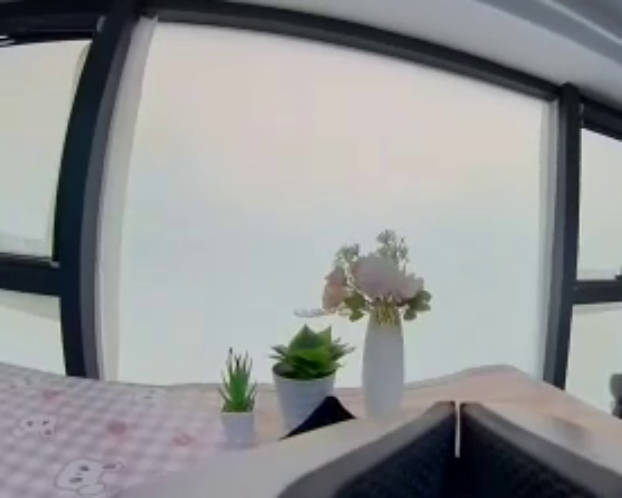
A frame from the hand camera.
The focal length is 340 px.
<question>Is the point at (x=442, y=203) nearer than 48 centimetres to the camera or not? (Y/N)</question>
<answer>N</answer>
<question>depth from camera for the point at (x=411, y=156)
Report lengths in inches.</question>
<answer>45.7 inches.</answer>
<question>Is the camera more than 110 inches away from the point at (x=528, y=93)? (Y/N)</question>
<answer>N</answer>
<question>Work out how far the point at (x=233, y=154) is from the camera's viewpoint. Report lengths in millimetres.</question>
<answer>It's about 1156 millimetres away.</answer>
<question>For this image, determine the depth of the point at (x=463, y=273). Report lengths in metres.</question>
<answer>Somewhere near 1.174 metres.</answer>
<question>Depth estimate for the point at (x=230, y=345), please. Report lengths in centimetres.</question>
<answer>Roughly 117.6 centimetres from the viewpoint.</answer>
